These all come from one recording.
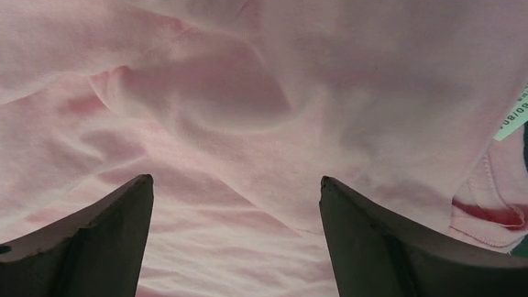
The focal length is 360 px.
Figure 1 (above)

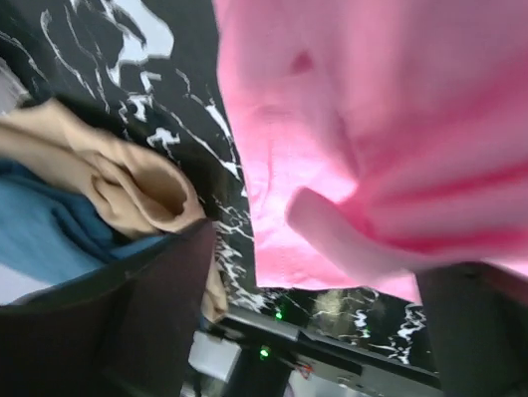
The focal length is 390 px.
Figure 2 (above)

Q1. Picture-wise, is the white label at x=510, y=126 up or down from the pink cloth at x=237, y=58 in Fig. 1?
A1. down

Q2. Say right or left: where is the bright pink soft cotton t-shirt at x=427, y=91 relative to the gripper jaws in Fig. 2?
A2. right

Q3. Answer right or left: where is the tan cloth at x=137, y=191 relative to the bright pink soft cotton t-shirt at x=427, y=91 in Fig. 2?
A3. left

